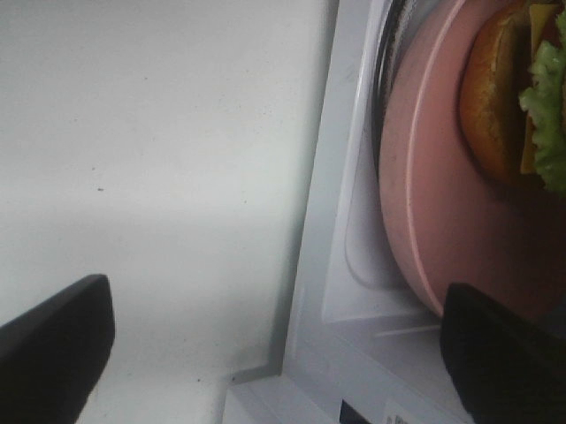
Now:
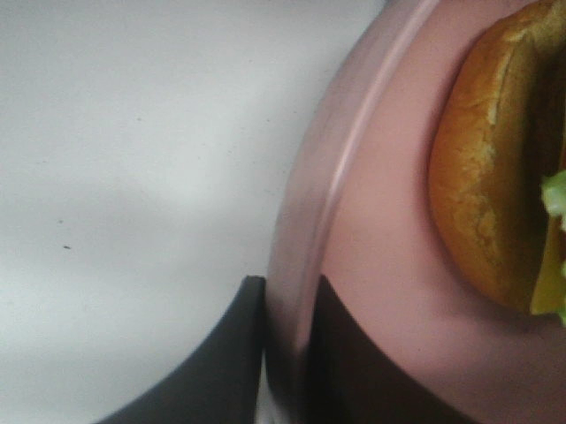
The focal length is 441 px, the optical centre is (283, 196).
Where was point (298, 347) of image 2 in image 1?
moved
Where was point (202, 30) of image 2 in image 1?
[195, 19]
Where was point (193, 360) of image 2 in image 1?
on the gripper
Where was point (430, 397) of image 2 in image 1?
on the gripper
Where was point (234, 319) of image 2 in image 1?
on the gripper
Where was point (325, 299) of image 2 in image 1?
on the gripper
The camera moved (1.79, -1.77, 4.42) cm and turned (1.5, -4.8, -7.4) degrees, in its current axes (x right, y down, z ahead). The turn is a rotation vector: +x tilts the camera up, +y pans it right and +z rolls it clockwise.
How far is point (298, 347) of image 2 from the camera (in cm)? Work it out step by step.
In image 1: it moved, so can't triangulate
Estimated depth ≈ 8.9 cm
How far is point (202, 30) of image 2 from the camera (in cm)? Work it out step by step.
In image 1: (195, 19)
Lens distortion: small
With the camera's turn undone = (195, 19) rotated by (-1.5, 4.8, 7.4) degrees = (256, 27)
Shift in x = 256 - 202 = 54 px
Pixels from centre = 256 - 283 = -27 px
Depth = (focal length × move right - pixels from centre × move ahead) / shift = (441 × 1.79 - (-27) × 4.42) / 54 = (789.39 - (-119.34)) / 54 = 908.73 / 54 = 16.8 cm
